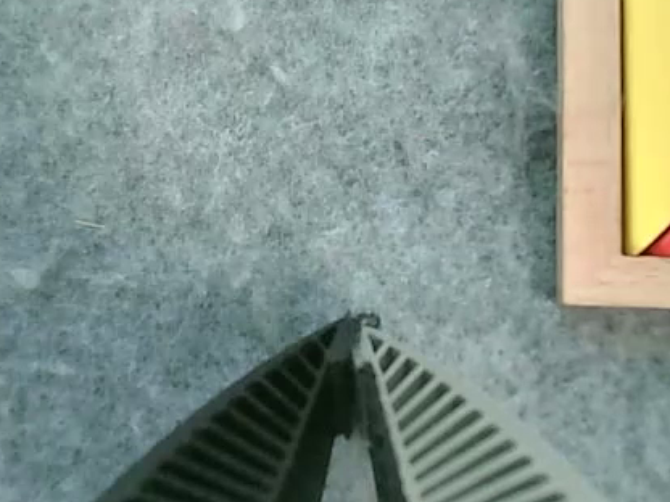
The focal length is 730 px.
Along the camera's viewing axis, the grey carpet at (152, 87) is 0.149 m out.
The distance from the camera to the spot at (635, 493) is 0.127 m.
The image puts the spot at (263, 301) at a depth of 0.142 m.
